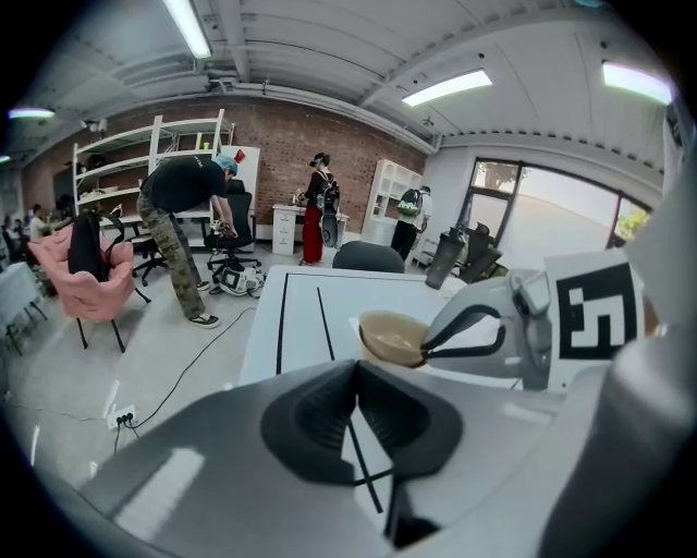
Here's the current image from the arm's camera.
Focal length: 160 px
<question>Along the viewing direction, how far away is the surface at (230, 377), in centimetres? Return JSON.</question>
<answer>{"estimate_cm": 77.4}</answer>
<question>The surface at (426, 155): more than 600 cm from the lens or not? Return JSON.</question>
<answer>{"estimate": false}</answer>
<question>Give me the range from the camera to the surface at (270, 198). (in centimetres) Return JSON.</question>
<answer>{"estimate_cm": 246.6}</answer>
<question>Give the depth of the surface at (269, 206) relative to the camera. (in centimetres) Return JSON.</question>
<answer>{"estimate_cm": 251.6}</answer>
